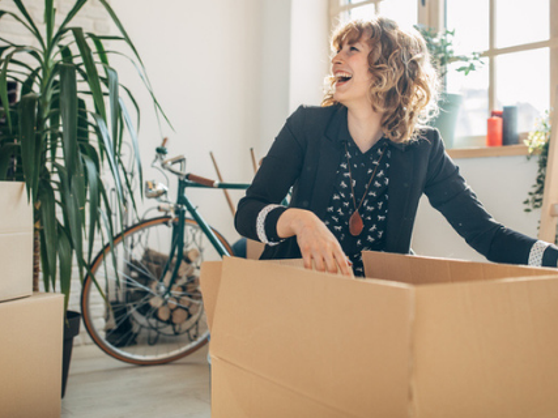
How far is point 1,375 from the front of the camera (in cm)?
149

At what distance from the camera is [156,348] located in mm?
2866

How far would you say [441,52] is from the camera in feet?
8.99

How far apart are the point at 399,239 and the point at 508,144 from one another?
59.4 inches

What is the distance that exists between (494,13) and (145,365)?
7.49 feet

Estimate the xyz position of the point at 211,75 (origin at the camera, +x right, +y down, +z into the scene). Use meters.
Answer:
(-0.39, -0.77, 3.45)

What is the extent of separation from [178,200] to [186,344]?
77 centimetres

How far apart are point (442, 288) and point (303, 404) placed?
178 mm

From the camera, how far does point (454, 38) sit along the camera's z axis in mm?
2980

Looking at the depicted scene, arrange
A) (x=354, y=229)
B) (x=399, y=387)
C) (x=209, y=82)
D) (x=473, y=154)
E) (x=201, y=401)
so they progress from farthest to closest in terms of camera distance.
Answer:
(x=209, y=82) > (x=473, y=154) > (x=201, y=401) > (x=354, y=229) > (x=399, y=387)

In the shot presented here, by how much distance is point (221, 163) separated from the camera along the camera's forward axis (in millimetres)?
3479

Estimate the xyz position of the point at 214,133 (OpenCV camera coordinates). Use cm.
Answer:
(-37, -43, 346)

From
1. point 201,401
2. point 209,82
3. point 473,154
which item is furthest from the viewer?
point 209,82

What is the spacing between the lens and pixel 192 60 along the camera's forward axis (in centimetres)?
337

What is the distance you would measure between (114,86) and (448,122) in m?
1.67

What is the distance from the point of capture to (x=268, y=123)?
356 cm

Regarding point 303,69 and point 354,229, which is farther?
point 303,69

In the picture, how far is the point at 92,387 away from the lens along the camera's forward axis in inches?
90.1

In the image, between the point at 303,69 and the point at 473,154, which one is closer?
the point at 473,154

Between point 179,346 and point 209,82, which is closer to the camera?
point 179,346

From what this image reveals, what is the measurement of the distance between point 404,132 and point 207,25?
226 centimetres

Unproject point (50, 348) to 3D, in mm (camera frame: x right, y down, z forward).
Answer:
(-620, 377, 1629)

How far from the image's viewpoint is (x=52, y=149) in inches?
74.9
